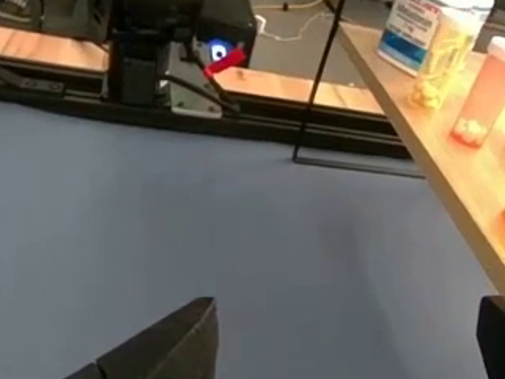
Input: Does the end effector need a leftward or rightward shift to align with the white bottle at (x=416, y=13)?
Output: right
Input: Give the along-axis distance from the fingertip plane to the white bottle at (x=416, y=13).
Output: 32.0 cm
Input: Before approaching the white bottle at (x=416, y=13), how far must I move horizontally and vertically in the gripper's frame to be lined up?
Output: right by 6.7 cm; up by 7.9 cm
